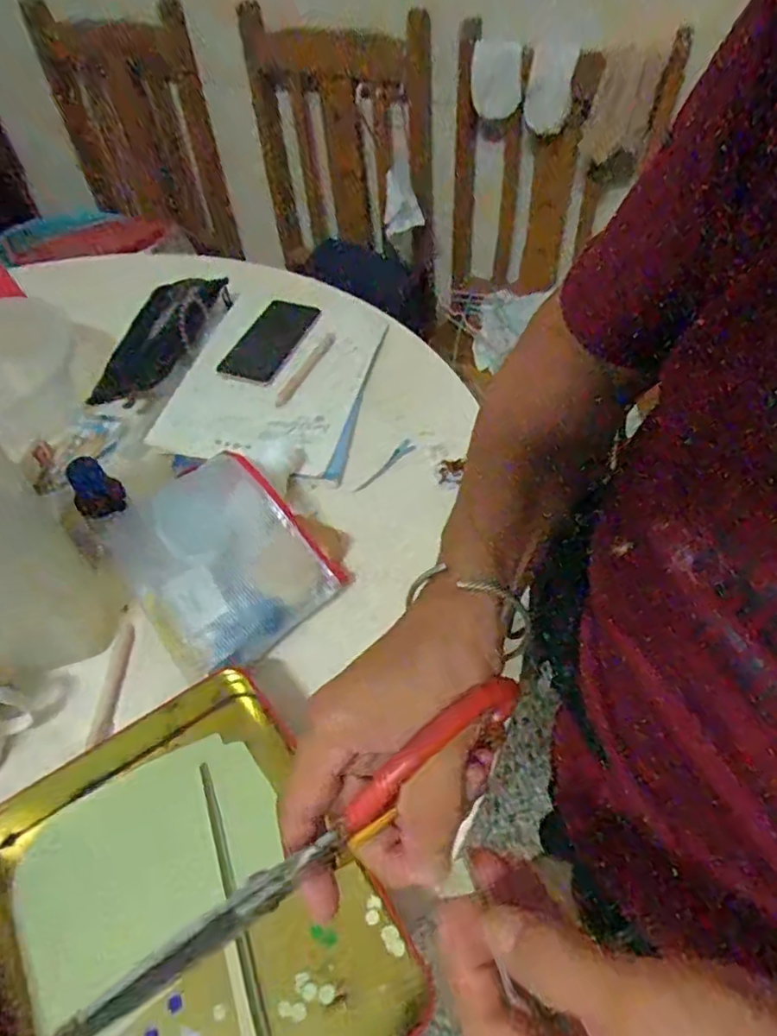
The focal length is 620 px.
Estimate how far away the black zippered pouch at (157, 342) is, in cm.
81.0
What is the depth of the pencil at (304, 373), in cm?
78.3
